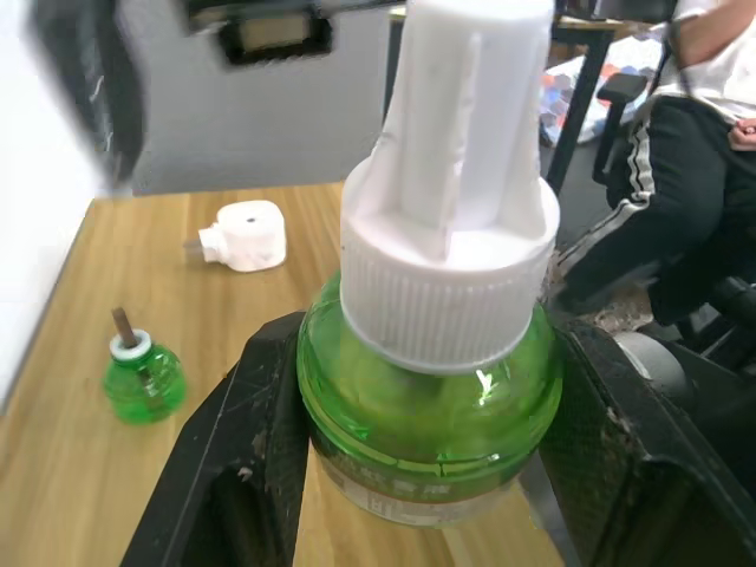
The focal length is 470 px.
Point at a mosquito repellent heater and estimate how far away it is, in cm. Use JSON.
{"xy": [243, 235], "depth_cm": 36.9}
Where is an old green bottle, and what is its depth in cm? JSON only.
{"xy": [142, 376], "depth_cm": 24.8}
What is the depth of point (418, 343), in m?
0.06
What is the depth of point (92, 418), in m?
0.27
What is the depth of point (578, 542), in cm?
6.8
